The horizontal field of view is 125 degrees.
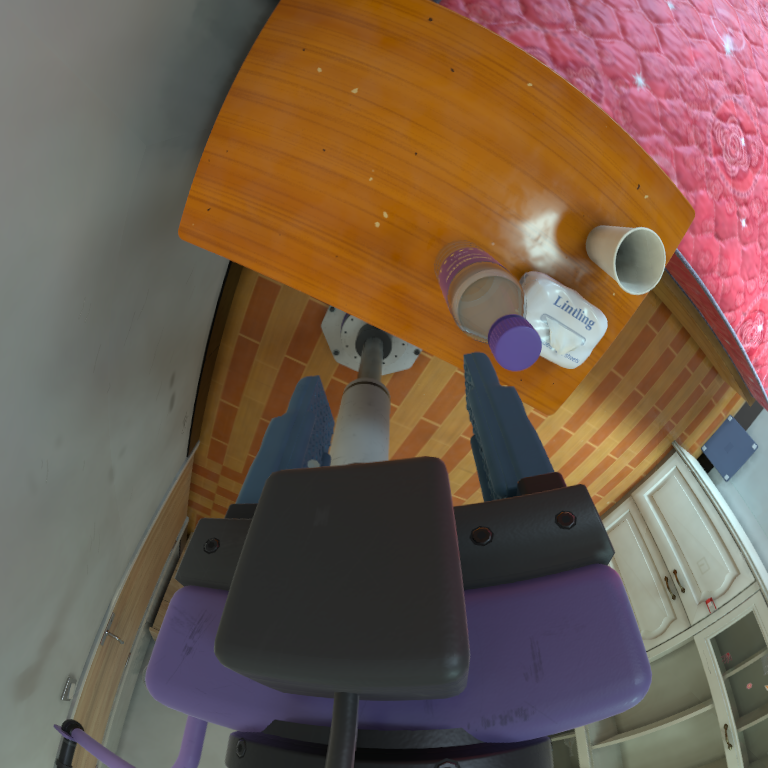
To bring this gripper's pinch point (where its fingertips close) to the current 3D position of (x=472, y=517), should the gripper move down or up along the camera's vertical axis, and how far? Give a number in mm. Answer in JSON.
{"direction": "down", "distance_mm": 25}

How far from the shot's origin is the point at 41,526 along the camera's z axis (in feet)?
1.27

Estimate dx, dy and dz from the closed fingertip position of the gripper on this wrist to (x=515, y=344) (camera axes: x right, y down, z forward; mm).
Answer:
(75, -27, 45)

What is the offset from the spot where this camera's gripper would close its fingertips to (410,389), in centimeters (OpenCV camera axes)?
(9.8, 1.9, 121.1)

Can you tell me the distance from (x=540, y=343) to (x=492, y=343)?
0.03 m

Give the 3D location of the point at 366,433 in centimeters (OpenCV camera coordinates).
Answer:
(-3.3, 9.2, 65.1)

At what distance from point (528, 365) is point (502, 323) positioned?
3.2 centimetres

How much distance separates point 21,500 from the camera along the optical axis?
323 millimetres

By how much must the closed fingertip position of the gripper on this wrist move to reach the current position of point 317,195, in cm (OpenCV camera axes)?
(-8.0, -21.6, 19.6)

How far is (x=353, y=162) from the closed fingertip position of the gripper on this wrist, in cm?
30.5

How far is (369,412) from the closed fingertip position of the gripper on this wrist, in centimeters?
55.3

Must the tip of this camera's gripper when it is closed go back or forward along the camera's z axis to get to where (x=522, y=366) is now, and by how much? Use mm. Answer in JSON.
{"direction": "forward", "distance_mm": 53}

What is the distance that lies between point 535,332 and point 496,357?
2.9cm

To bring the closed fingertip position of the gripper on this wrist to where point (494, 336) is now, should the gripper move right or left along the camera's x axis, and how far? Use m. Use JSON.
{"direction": "right", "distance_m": 0.063}

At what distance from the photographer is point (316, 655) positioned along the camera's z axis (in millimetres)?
30

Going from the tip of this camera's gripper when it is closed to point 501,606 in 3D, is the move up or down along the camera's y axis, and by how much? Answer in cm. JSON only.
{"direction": "down", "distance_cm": 3.5}

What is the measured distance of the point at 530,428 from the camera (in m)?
0.10

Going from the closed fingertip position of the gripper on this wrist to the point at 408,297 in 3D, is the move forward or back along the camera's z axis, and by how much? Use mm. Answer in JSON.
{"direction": "forward", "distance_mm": 260}

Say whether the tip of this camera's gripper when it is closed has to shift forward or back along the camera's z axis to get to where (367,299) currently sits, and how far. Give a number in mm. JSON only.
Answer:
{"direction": "forward", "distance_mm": 263}

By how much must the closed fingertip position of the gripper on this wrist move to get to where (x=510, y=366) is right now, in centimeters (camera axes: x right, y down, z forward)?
(7.4, -1.4, 5.3)
